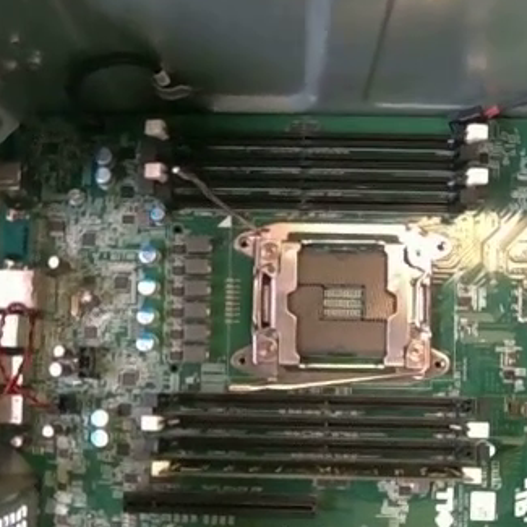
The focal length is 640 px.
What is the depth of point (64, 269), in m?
0.305
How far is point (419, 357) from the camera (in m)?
0.299
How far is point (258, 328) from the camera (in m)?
0.302
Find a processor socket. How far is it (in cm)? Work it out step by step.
Location: (341, 289)
Endpoints: (253, 303), (428, 303)
Apparent size = 428 − 253 = 175 px
Actual size ≈ 8.3 cm
Distance from the camera = focal length × actual size / apparent size = 640 × 8.3 / 175 = 30.4 cm
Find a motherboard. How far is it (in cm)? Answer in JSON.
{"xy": [317, 326], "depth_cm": 30.3}
